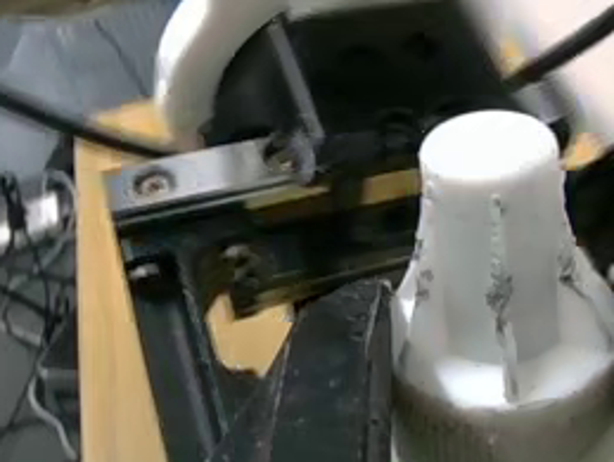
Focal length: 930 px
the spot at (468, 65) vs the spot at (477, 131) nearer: the spot at (477, 131)
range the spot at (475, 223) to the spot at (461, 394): 1.7 centimeters
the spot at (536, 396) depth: 8.6 centimeters
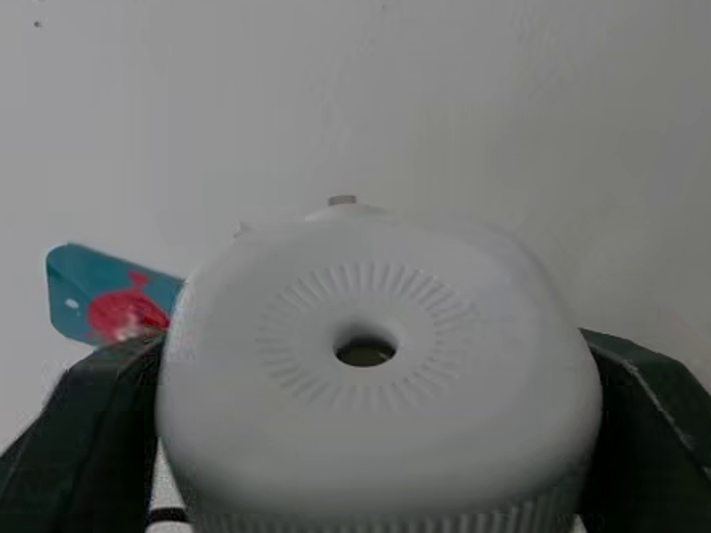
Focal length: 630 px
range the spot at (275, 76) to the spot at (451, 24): 6.6 centimeters
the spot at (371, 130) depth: 24.6 centimeters
